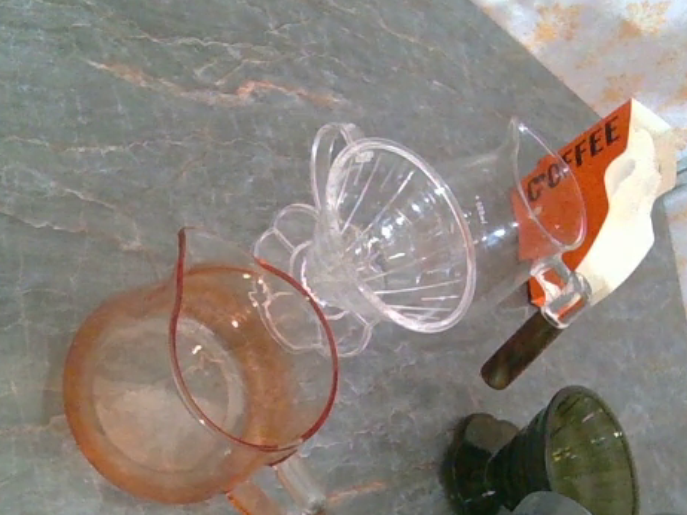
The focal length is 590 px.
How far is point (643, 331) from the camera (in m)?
0.657
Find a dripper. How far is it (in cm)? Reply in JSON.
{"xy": [405, 238], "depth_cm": 34.2}
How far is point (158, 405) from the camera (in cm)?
27.9
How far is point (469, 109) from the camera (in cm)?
54.3
